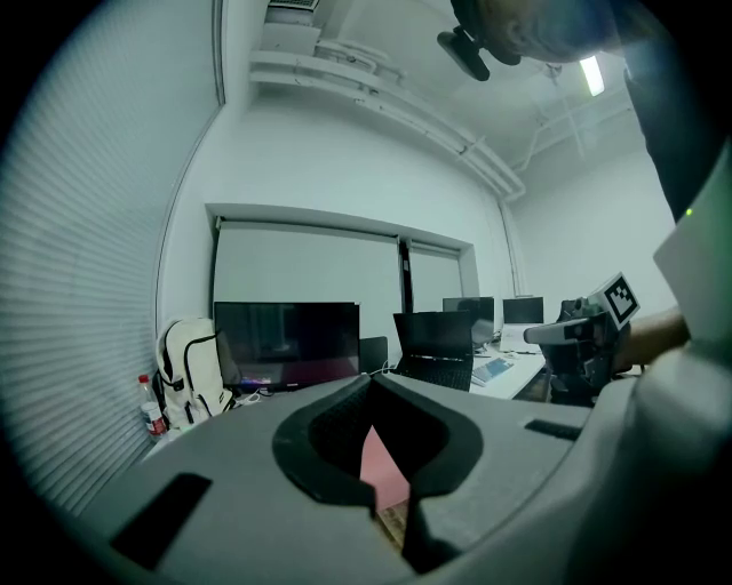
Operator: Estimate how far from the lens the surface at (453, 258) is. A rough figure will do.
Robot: Measured from the camera, the surface at (453, 258) is 1753 millimeters away.
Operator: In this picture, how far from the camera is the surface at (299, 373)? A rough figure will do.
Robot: Along the camera's viewing axis, the surface at (299, 373) is 671 millimeters out.
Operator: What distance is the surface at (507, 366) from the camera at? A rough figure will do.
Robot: The distance from the camera to the surface at (507, 366) is 841 millimeters.
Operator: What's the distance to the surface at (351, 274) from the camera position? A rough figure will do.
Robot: The distance between the camera and the surface at (351, 274) comes out to 1184 millimeters.
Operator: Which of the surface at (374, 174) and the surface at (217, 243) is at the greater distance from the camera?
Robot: Comparing the surface at (217, 243) and the surface at (374, 174), the more distant object is the surface at (374, 174).
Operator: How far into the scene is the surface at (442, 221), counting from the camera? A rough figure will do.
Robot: In camera coordinates, the surface at (442, 221) has a depth of 1457 millimeters.
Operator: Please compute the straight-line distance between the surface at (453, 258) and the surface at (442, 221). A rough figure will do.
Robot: A straight line from the surface at (453, 258) to the surface at (442, 221) would be 487 millimeters long.
